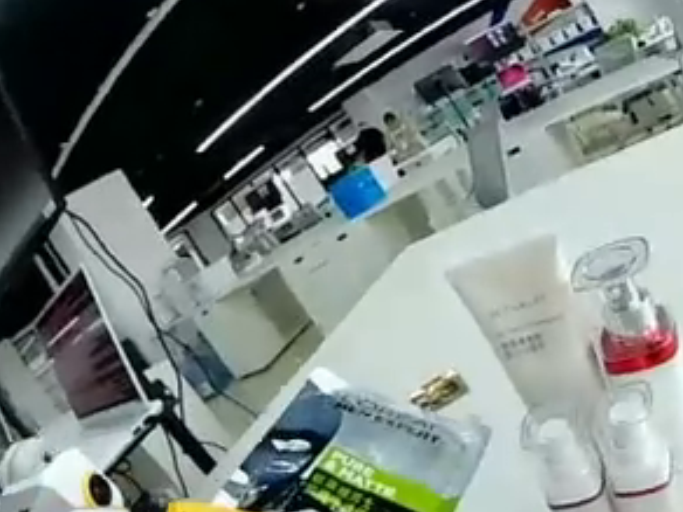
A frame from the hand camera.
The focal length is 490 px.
From the viewpoint, the surface at column 471, row 368 is farther than the white tube at column 515, row 316 by approximately 0.31 m.
Checking the surface at column 527, row 132 against the surface at column 527, row 426, the one with less depth is the surface at column 527, row 426.
The surface at column 644, row 78 appears at a camera distance of 1.99 m.
The surface at column 12, row 45 appears at a camera distance of 2.16 m.
The camera is separated from the surface at column 167, row 5 by 2.71 m.
In camera coordinates, the surface at column 286, row 61 has a depth of 4.69 m.
The straight-line distance between the surface at column 527, row 426 and the white tube at column 515, row 316 is 0.05 m.
The vector from the surface at column 644, row 78 to the surface at column 12, row 45 has a length of 3.32 m.
